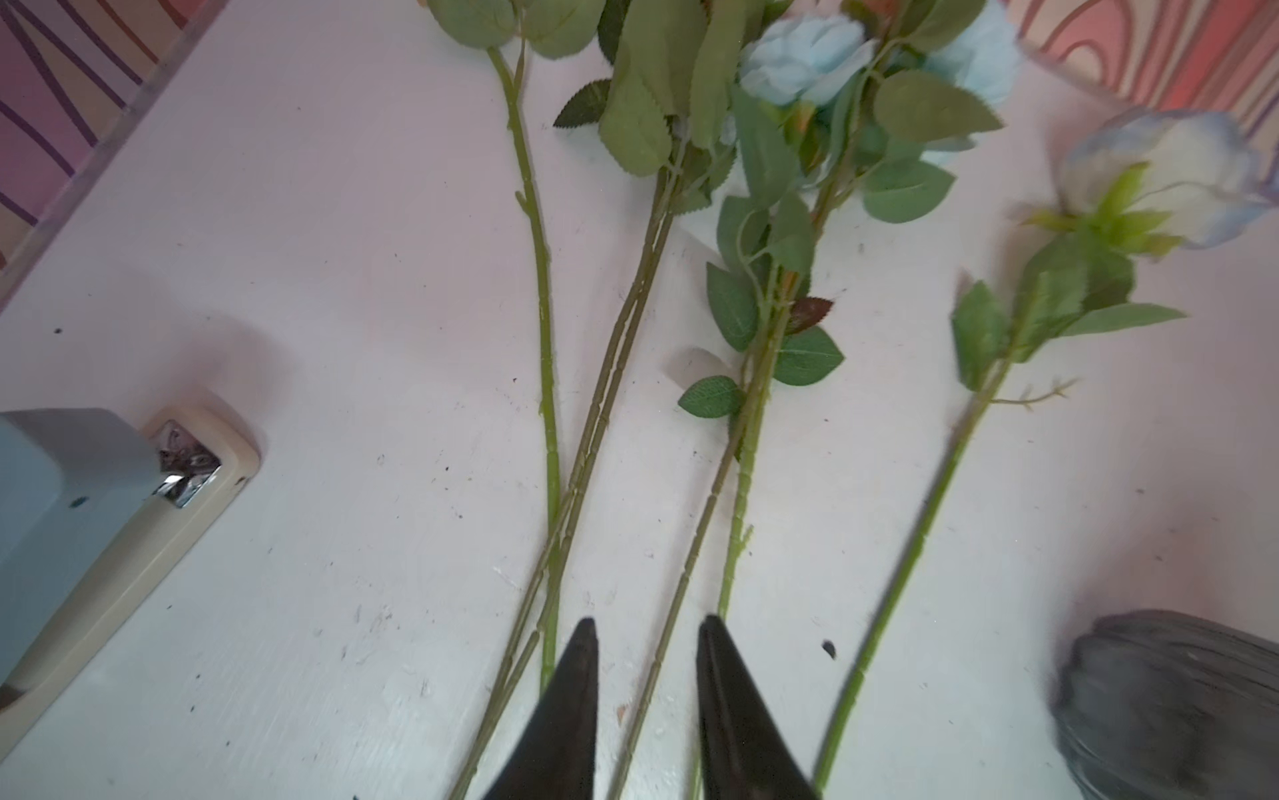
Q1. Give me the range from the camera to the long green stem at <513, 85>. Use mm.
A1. 223

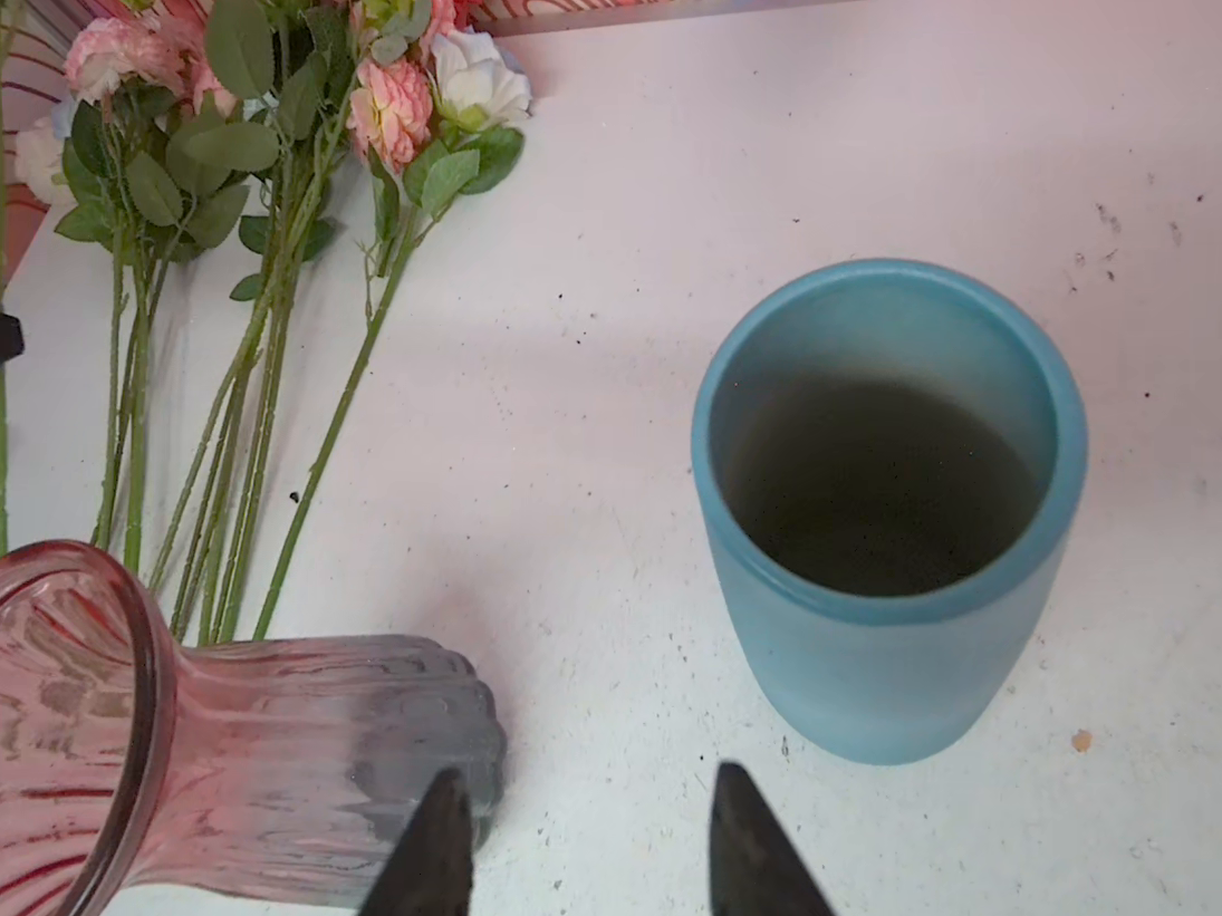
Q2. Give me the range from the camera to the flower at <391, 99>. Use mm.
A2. 487

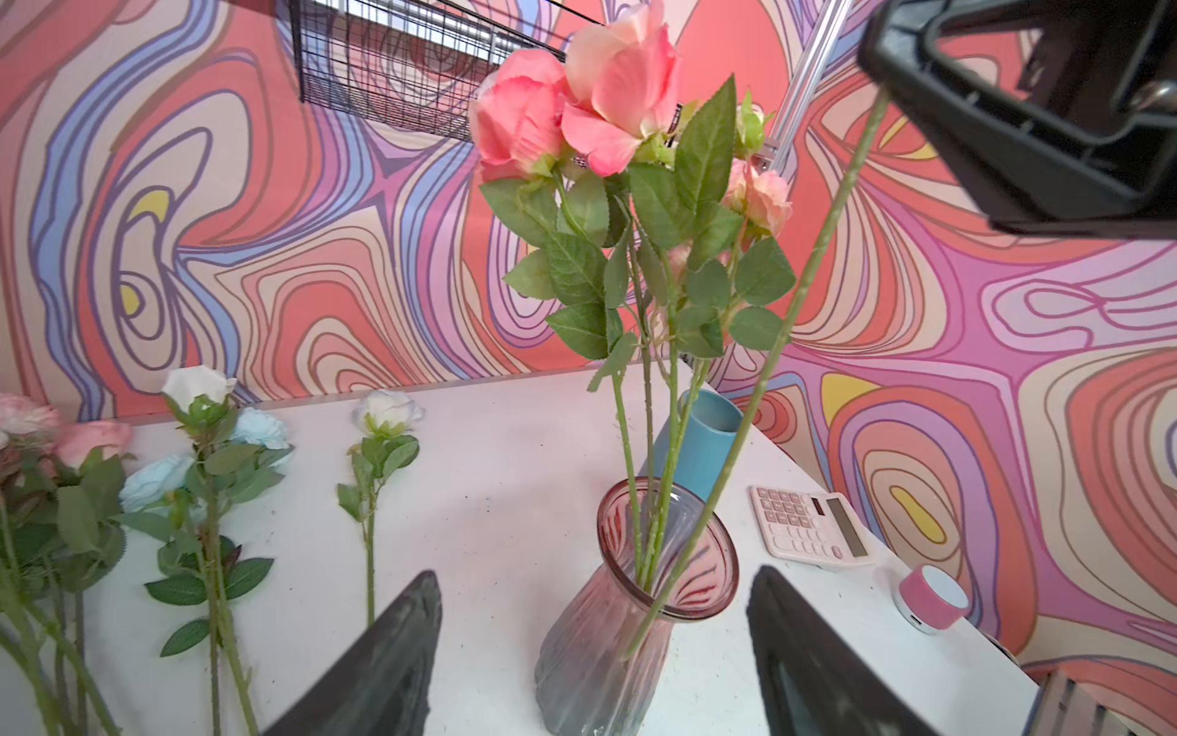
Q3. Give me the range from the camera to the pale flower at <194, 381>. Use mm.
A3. 423

